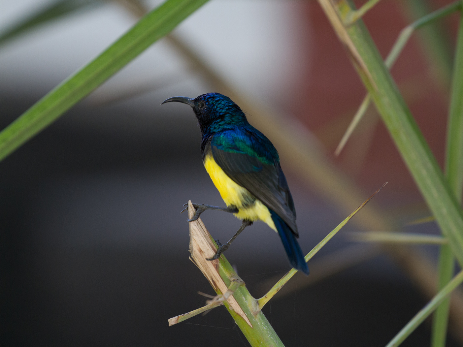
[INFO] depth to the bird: 27.6cm.
